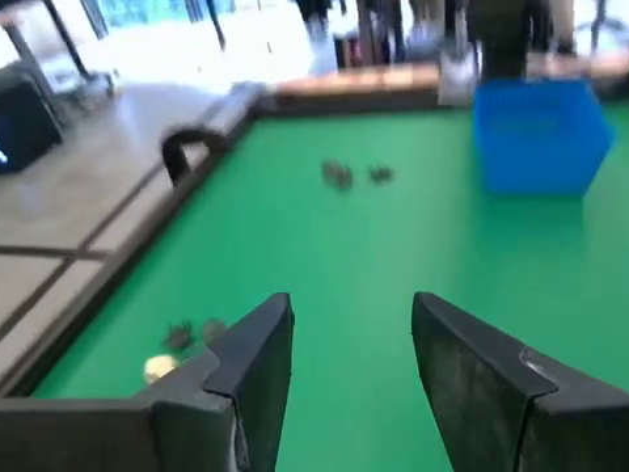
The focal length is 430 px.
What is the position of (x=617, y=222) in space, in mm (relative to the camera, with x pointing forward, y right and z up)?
(365, 262, 12)

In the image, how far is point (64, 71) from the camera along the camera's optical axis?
3.684 meters

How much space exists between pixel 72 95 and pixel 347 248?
3.836m

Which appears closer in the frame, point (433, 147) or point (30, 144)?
point (433, 147)

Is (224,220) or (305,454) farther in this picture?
(224,220)

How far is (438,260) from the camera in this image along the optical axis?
1.205 ft

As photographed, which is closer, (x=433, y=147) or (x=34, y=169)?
(x=433, y=147)

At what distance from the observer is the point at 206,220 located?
1.567 feet

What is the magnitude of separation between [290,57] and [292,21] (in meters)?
0.507

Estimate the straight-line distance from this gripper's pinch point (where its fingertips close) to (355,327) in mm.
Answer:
222

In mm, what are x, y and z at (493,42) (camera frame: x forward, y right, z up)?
(519, 219, 237)

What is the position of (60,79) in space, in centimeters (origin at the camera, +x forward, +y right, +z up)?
(364.1, -220.4, 135.9)

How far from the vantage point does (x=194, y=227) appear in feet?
1.548

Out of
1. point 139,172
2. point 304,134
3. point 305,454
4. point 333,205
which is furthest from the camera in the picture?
point 139,172

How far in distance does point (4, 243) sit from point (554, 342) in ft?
8.224

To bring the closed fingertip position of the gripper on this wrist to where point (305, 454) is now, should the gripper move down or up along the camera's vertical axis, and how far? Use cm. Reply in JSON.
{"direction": "down", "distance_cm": 11.0}

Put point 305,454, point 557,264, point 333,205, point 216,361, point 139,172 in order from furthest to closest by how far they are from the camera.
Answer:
point 139,172 > point 333,205 > point 557,264 > point 305,454 > point 216,361

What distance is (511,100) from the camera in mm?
498

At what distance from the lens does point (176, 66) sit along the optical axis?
3.551 meters

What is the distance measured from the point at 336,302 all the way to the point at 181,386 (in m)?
0.291

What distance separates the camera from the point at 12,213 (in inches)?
92.45

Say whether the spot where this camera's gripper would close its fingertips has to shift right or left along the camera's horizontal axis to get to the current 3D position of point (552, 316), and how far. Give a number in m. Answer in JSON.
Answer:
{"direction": "right", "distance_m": 0.161}

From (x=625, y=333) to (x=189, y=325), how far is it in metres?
0.321

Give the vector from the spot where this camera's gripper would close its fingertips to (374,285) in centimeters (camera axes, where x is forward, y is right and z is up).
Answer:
(24.6, 4.0, -2.1)

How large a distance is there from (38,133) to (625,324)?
11.105 feet

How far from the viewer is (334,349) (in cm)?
31.1

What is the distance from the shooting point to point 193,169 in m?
0.547
